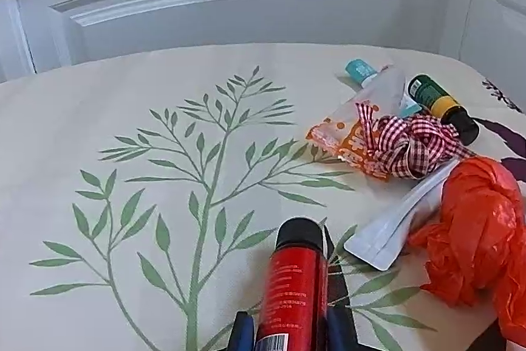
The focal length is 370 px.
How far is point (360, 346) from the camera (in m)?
0.097
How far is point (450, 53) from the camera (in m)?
0.697
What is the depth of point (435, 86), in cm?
25.0
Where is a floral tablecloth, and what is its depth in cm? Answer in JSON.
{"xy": [42, 162], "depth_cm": 21.4}
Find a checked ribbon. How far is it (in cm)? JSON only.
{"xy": [412, 144], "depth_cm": 18.5}
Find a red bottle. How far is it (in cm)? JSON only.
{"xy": [294, 272], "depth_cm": 12.9}
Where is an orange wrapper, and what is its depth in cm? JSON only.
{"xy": [345, 138], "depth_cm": 20.5}
